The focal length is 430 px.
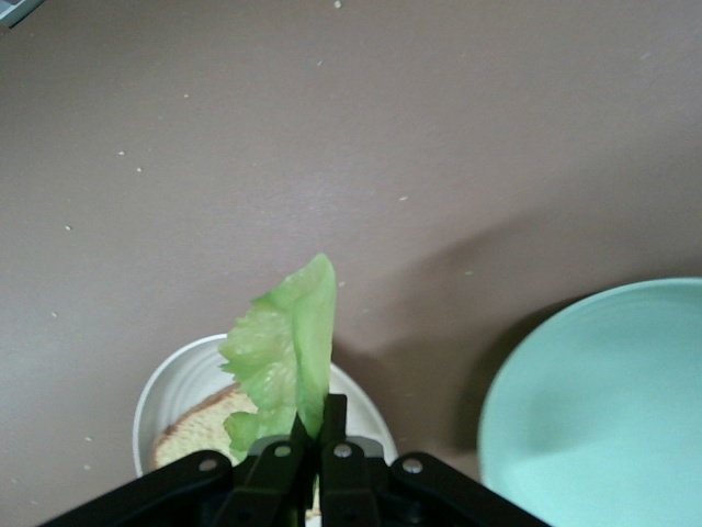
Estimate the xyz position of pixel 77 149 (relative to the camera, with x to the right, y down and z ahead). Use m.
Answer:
(-0.211, -0.088, 0.322)

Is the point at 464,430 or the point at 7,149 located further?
the point at 7,149

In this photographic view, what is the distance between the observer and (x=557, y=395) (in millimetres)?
256

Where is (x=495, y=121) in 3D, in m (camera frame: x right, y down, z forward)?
(0.083, -0.085, 0.249)

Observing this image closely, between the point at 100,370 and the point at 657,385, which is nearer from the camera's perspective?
the point at 657,385

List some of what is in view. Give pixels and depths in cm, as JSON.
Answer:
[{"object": "lettuce leaf", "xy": [287, 357], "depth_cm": 15.5}, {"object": "beige plate", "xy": [176, 380], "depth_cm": 30.0}]

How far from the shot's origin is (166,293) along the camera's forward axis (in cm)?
31.9

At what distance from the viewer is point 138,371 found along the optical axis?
1.097ft

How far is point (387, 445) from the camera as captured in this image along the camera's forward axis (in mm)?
281

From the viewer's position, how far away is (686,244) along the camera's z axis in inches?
9.22

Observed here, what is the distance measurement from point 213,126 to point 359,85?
0.346ft

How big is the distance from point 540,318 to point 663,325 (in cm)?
6.3

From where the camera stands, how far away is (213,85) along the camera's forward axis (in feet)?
0.945

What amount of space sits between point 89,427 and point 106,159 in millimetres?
222

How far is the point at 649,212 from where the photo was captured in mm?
236

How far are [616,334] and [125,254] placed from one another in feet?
1.115

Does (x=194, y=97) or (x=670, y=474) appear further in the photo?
(x=194, y=97)

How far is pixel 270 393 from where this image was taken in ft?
0.520
